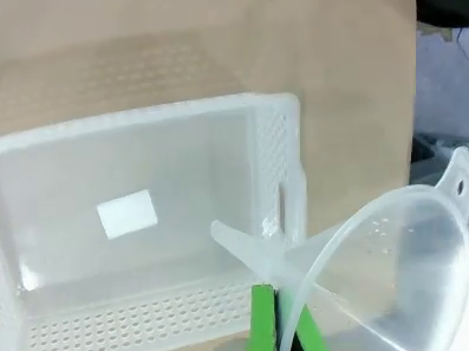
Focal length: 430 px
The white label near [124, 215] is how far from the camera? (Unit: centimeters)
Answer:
38.4
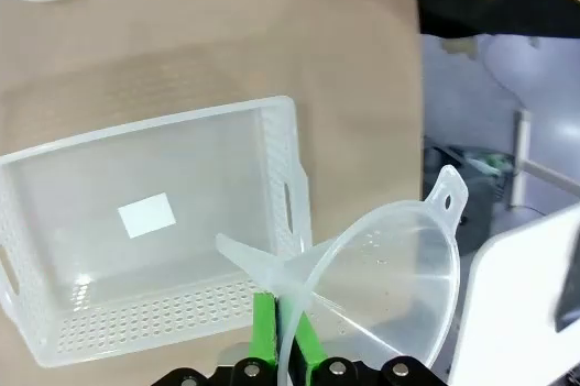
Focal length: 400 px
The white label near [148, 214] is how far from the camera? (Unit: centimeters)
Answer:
39.0
